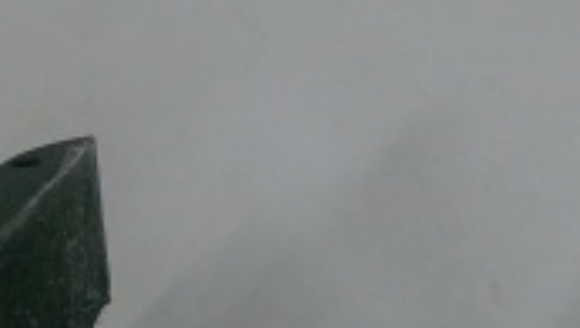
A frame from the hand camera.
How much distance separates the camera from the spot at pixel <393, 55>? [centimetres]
around 16.2 cm
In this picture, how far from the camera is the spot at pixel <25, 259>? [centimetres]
around 8.2 cm
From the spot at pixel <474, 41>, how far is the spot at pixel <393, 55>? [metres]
around 0.019 m
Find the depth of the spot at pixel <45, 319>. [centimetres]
around 8.7 cm
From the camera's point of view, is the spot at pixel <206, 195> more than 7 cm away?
yes
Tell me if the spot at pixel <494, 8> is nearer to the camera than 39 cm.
yes
